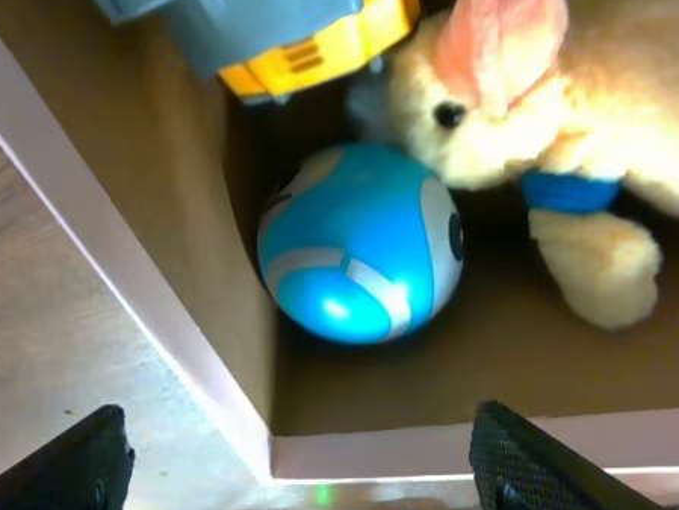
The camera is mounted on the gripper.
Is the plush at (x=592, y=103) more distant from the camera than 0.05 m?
yes

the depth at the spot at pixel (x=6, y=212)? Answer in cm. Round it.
22 cm or so.

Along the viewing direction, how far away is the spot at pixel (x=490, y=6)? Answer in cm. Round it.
That's 10 cm.

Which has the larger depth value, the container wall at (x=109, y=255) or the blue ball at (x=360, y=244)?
That's the blue ball.

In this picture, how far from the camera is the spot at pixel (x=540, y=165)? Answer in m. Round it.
About 0.13 m from the camera.

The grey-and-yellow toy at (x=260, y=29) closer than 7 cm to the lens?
no

